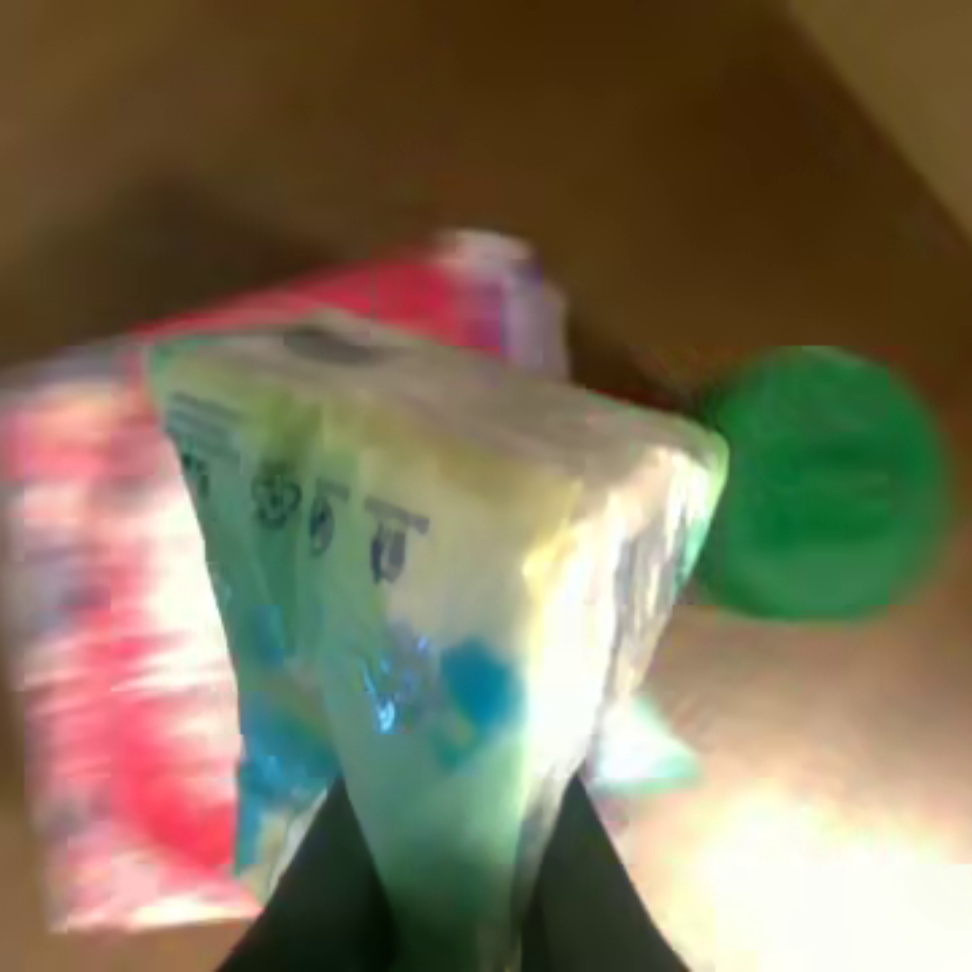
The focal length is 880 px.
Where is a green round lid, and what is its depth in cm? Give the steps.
Location: (822, 487)
Edge pixels: (823, 346), (823, 619)
Size in pixels = 619 − 346 = 273 px
Actual size ≈ 6.7 cm
Depth = focal length × actual size / size in pixels = 880 × 6.7 / 273 = 21.6 cm
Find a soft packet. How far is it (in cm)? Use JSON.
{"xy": [433, 595], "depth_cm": 6.6}
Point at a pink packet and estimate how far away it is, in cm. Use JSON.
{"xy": [93, 673], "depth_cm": 18.9}
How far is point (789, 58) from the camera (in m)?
0.328
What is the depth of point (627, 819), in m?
0.274
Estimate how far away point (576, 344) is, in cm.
29.1
